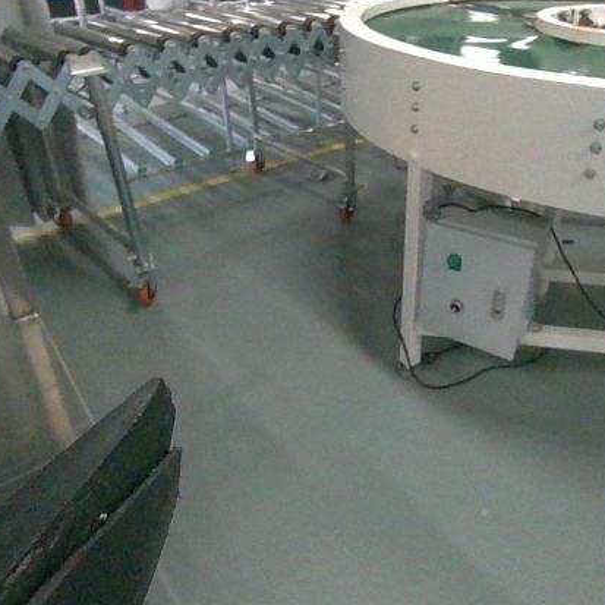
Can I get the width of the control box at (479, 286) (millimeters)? 266
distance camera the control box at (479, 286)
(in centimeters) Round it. 137
